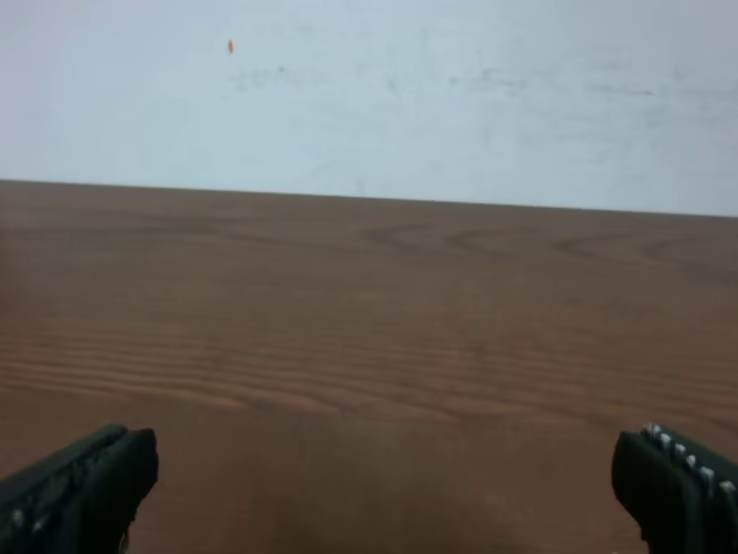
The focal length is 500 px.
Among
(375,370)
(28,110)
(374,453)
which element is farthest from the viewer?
(28,110)

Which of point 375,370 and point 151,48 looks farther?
point 151,48

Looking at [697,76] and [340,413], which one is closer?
[340,413]

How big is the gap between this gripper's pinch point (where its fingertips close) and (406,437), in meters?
0.22

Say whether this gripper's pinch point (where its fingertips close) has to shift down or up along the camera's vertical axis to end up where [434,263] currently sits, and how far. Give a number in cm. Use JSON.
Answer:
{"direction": "up", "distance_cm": 4.6}

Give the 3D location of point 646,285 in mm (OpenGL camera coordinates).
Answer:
(255, -8, -446)

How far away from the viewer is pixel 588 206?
1.972 feet

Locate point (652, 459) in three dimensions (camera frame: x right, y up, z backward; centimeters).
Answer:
(5.1, -3.3, -8.8)

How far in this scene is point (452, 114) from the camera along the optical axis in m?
0.56

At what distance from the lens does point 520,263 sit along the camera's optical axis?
47.4 cm

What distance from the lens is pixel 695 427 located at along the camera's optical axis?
30.8cm

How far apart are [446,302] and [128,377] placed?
0.24 metres

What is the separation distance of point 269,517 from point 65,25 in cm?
55.7

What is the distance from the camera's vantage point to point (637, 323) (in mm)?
397

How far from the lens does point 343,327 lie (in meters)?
0.39

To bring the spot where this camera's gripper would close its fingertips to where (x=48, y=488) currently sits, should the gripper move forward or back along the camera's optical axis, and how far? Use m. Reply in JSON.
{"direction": "back", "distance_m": 0.022}

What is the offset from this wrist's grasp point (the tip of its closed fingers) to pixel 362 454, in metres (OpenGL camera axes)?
(-0.007, -0.069, -0.195)

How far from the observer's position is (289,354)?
1.189 feet

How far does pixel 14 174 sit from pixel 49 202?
103 mm

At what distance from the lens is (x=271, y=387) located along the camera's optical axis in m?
0.34

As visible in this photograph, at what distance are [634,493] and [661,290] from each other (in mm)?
405

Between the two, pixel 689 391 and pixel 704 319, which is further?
pixel 704 319

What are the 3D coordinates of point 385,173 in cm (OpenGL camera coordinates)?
(2.0, 12.4, -59.8)

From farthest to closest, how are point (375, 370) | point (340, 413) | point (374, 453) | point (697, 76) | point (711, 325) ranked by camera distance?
point (697, 76) → point (711, 325) → point (375, 370) → point (340, 413) → point (374, 453)

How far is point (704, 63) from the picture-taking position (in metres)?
0.51

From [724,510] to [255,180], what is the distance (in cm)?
59.5

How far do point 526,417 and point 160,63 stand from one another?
1.706 feet
